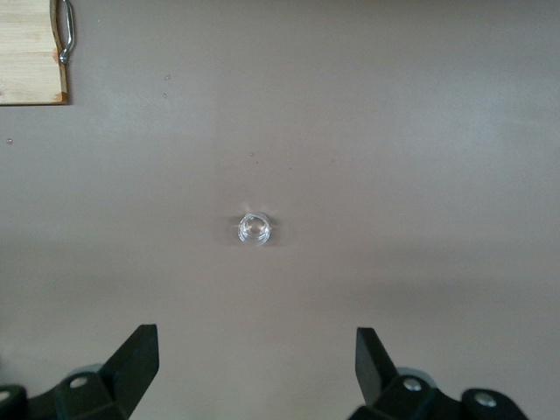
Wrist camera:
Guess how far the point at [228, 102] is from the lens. 54.2 centimetres.
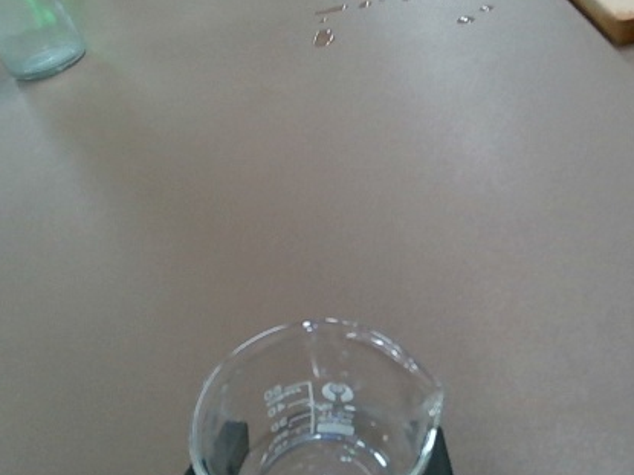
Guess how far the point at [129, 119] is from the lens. 44.3 centimetres.
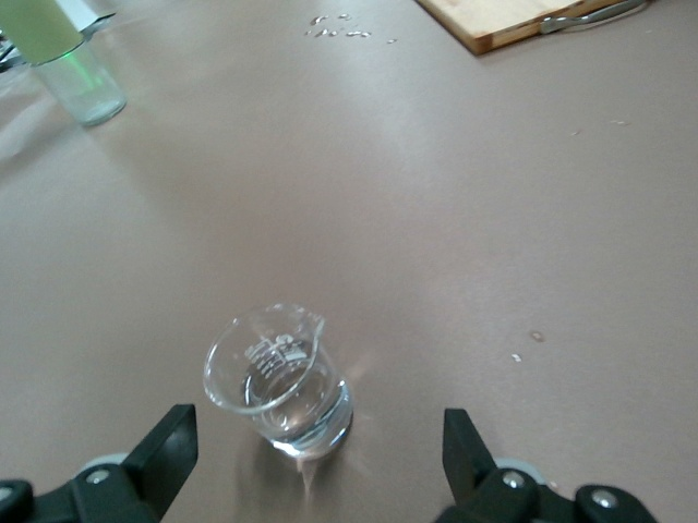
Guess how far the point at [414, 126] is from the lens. 34.5 centimetres.
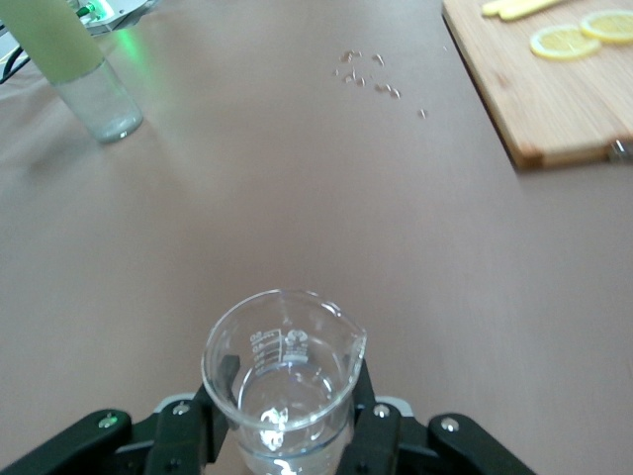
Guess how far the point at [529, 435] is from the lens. 18.4 centimetres.
